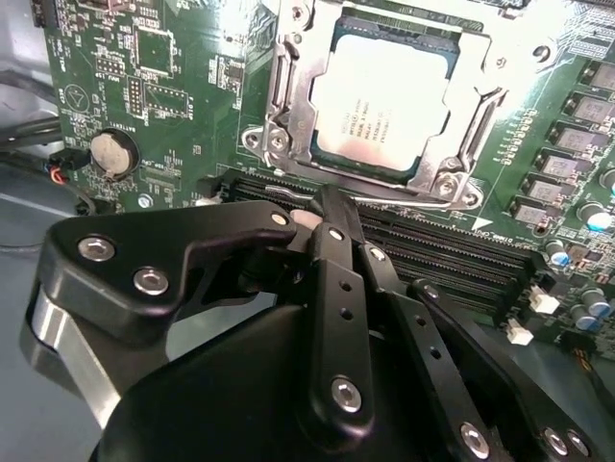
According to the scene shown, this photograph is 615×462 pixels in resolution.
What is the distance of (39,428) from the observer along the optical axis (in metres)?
0.117

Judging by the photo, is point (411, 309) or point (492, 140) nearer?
point (411, 309)

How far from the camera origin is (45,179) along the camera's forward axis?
221 millimetres

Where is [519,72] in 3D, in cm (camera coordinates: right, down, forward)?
(7.3, -5.3, 12.8)

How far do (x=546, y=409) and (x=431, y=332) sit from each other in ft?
0.094

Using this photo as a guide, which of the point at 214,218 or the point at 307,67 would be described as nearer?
the point at 214,218

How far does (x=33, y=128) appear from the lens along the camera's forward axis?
0.196 meters

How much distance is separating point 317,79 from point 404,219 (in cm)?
7.0

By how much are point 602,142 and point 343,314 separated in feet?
0.397

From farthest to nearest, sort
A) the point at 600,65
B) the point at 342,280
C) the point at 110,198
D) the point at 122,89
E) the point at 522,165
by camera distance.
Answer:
1. the point at 110,198
2. the point at 122,89
3. the point at 522,165
4. the point at 600,65
5. the point at 342,280

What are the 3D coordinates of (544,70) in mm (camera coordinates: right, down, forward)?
(81, -54, 128)

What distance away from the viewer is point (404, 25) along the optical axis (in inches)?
4.94

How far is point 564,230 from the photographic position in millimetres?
155

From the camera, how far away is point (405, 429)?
0.231 ft

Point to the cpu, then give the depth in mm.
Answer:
(384,96), 136 mm

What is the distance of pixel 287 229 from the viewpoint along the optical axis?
0.108 metres

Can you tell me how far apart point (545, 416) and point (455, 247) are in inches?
3.68

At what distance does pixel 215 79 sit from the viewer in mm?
154
